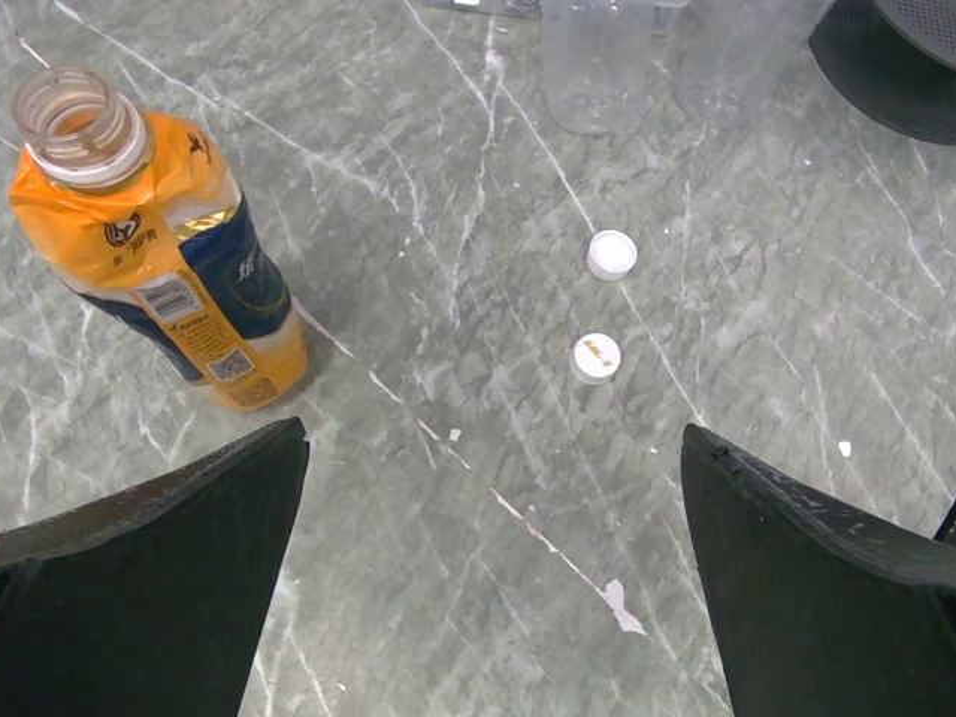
1. If you stood behind the lens, would the white cap at [596, 351] be on your right compared to the bottle at [126, 194]?
(1) no (2) yes
(2)
2. Would the white cap at [596, 351] need a longer hook than the bottle at [126, 194] to pull it in to the camera?
(1) yes (2) no
(1)
3. Reading the picture as a north-up map, is the bottle at [126, 194] further north than the white cap at [596, 351]?
(1) no (2) yes
(2)
4. Is the sign of range_to(the bottle at [126, 194]) minus range_to(the white cap at [596, 351]) positive or negative?
(1) positive (2) negative
(2)
5. Suppose the image is rotated 180 degrees. Which of the bottle at [126, 194] or the white cap at [596, 351] would end up nearer the top edge?
(1) the white cap (2) the bottle
(1)
